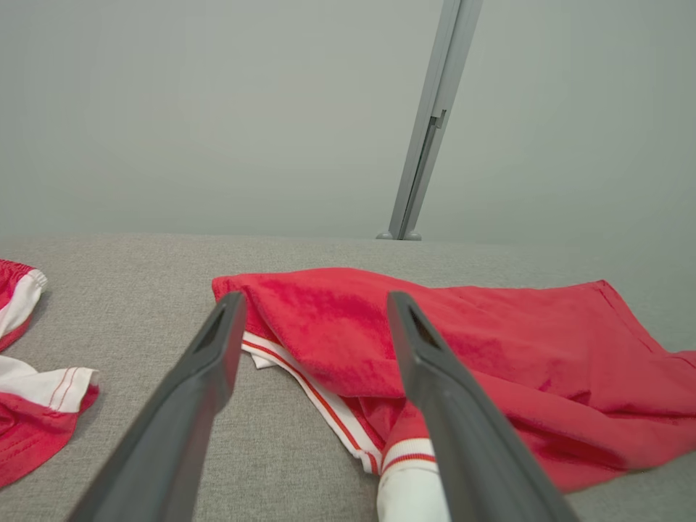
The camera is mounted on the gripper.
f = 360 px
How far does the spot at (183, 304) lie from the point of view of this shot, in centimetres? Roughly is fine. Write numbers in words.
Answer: thirty centimetres
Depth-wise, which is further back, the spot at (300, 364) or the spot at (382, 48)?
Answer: the spot at (382, 48)
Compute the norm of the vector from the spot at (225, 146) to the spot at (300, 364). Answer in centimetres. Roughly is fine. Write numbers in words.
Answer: fifty-two centimetres
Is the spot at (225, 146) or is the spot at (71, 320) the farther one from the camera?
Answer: the spot at (225, 146)
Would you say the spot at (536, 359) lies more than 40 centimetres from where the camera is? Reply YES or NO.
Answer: NO
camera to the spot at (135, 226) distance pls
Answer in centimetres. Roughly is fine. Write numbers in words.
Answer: sixty-six centimetres
